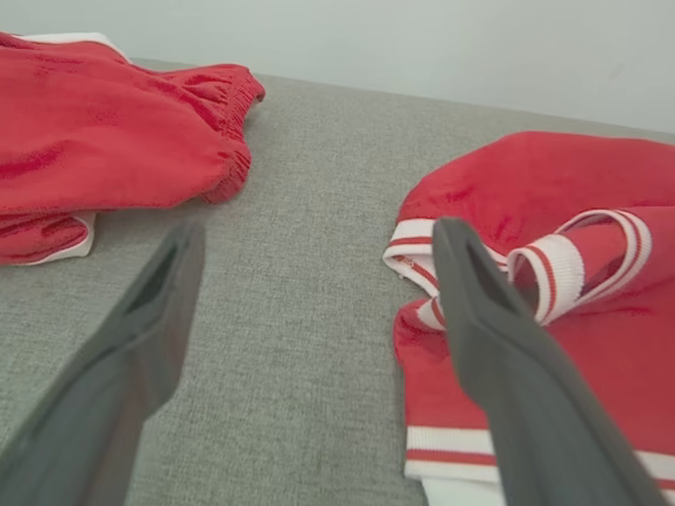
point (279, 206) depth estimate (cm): 29
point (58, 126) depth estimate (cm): 25
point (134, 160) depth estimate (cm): 25
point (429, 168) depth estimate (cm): 34
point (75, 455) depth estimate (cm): 7
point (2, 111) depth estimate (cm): 24
